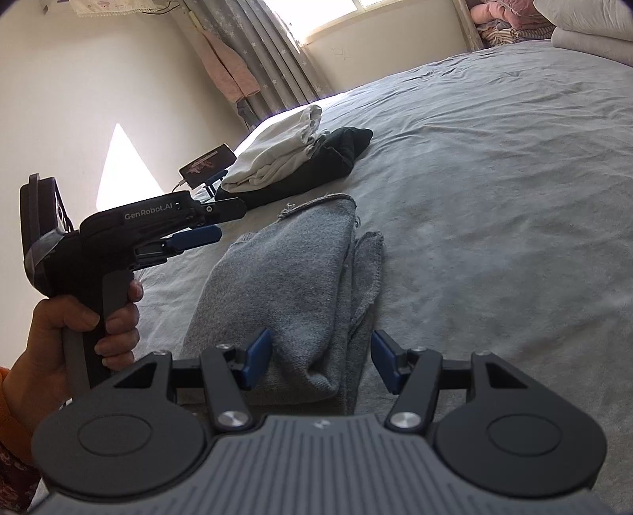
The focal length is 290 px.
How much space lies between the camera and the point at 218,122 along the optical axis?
6.968 feet

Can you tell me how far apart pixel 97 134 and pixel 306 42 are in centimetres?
171.1

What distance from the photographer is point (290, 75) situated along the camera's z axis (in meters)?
1.994

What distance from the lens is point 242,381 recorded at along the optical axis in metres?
0.088

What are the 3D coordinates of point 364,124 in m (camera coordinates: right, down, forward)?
(0.104, -0.315, 0.615)

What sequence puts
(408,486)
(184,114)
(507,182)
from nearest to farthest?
(408,486) < (507,182) < (184,114)

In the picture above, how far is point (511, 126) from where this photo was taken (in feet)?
1.025

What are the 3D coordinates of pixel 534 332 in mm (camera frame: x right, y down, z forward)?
(121, 39, 130)

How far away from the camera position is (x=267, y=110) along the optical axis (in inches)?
88.22

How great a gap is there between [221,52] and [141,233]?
2.374 meters

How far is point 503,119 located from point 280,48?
216.3 centimetres

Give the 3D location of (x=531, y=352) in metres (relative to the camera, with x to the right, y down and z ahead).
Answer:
(0.114, 0.048, 0.122)

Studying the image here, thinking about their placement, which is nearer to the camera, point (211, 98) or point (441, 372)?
point (441, 372)

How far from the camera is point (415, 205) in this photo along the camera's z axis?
0.924ft

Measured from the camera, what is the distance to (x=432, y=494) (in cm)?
3.5

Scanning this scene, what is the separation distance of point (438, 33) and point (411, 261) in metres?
2.427

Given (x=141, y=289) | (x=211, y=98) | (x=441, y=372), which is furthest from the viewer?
(x=211, y=98)

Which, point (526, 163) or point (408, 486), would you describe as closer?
point (408, 486)

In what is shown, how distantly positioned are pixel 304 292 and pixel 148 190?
63.94 inches

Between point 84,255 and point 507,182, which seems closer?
point 84,255

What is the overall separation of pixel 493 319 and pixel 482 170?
19.1 cm

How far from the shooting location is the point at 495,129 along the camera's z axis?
12.87 inches

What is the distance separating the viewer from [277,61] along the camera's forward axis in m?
1.910
